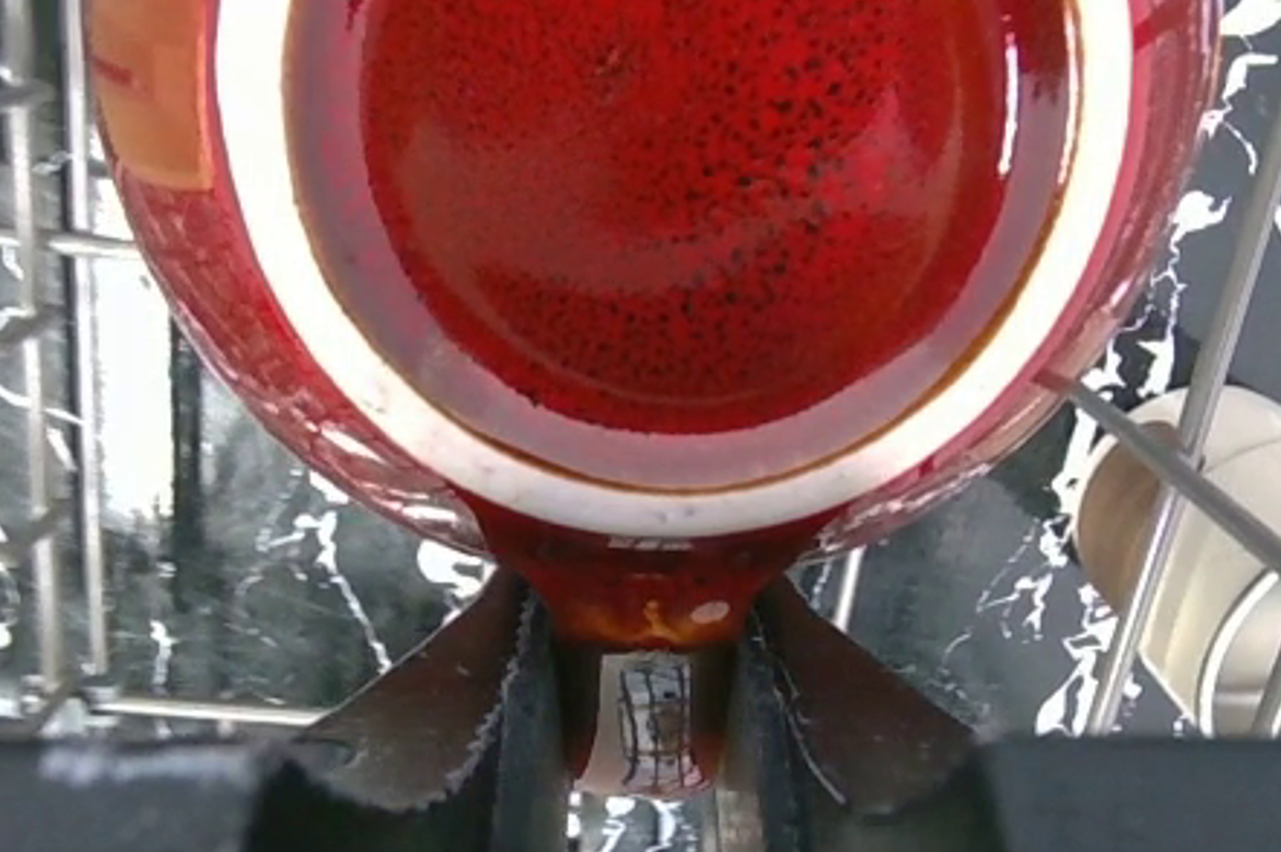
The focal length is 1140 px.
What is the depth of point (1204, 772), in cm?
3.4
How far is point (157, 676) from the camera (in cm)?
30.0
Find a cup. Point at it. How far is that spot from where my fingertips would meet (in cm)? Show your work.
Where the fingertips would meet: pixel (644, 546), depth ≈ 14.9 cm
Cup: pixel (650, 102), depth ≈ 9.2 cm
Ahead = object depth - fingertip depth = 9.2 - 14.9 = -5.7 cm
Right of the fingertips ≈ 0.1 cm
Down from the fingertips ≈ -4.3 cm
Total distance = sqrt(ahead^2 + right^2 + down^2) = sqrt((-5.7)^2 + 0.1^2 + (-4.3)^2) = 7.1 cm
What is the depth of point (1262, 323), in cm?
28.4
